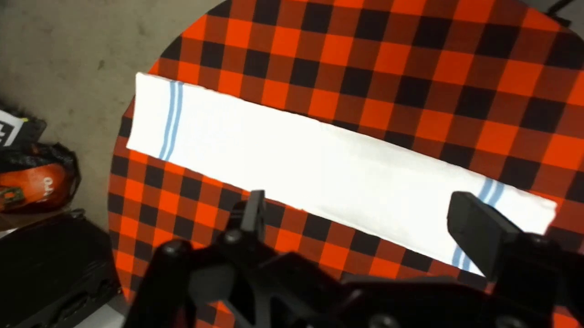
I'm wondering how far point column 168, row 286 is from the towel at column 296, row 150.
=> 45.9 cm.
I'm wondering how far point column 544, row 298 is from point column 201, row 235.
=> 61.1 cm.
I'm wondering how far point column 504, row 17 is from point column 245, row 16.
=> 36.7 cm.
I'm wondering how far point column 450, row 18 is from point column 450, row 222.
=> 39.0 cm.
Depth to the towel at column 296, row 150, please.
=> 54.5 cm.
